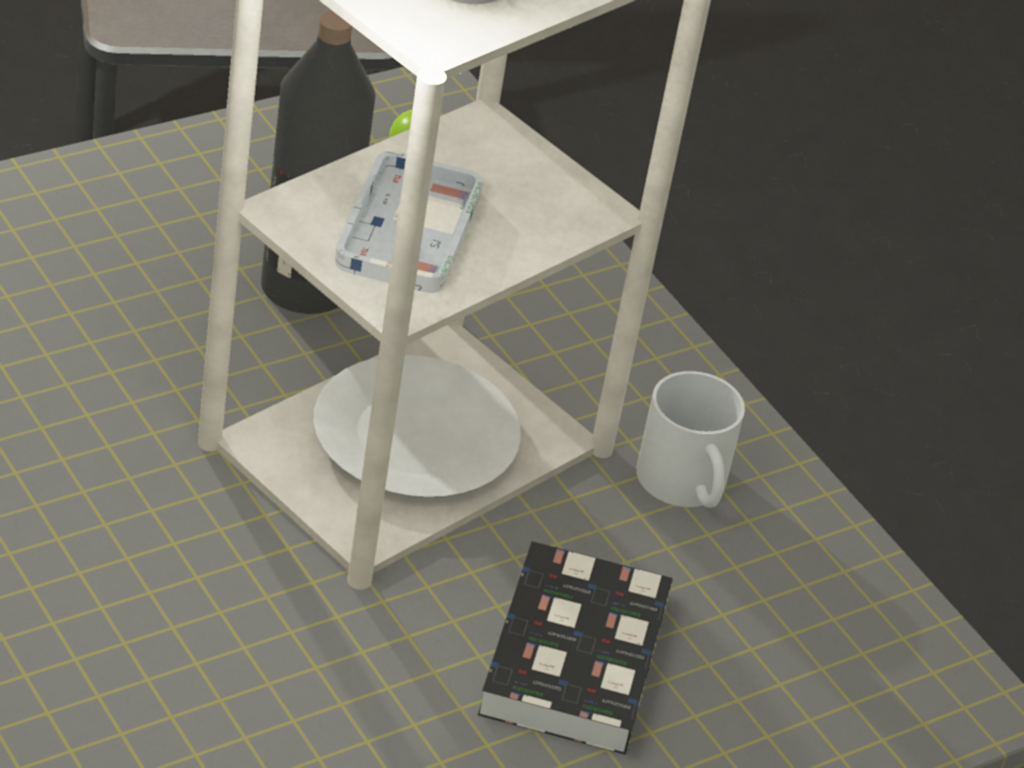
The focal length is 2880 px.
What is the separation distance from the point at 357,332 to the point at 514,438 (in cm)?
21.6

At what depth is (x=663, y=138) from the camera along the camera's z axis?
2.43 m

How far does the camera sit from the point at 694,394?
2658mm

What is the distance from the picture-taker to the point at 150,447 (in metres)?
2.60

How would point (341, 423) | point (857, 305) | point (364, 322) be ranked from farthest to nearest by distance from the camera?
point (857, 305)
point (341, 423)
point (364, 322)

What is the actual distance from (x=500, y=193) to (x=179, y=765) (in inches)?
22.30

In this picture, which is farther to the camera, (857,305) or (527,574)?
(857,305)

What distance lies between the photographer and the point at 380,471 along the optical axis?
2.41m

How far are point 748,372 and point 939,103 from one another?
835 millimetres

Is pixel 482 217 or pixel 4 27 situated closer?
pixel 482 217

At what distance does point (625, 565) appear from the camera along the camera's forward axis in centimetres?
252.7

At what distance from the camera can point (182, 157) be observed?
2.93 meters

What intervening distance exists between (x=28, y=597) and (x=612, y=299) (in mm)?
703

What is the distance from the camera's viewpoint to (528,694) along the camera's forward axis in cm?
239.7

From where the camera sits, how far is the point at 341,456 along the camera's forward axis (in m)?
2.59

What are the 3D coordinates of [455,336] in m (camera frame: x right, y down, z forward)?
(-0.054, -0.046, 2.761)

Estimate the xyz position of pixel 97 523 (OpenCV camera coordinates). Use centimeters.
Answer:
(-36.3, 12.2, 252.2)
